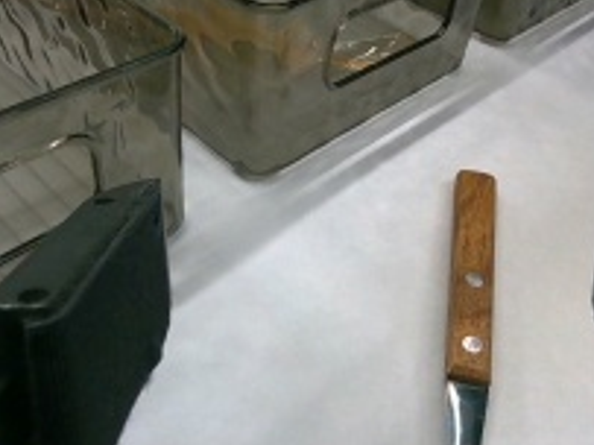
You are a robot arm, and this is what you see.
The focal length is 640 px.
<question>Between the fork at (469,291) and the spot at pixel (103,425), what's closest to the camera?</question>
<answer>the spot at pixel (103,425)</answer>
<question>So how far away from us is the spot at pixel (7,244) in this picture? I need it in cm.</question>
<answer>21.7 cm</answer>
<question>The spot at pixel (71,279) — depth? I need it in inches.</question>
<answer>2.8 in</answer>
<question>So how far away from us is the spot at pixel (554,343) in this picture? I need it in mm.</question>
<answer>211 mm</answer>
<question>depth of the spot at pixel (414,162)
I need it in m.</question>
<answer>0.271 m</answer>
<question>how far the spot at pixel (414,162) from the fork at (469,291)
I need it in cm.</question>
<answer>7.8 cm</answer>
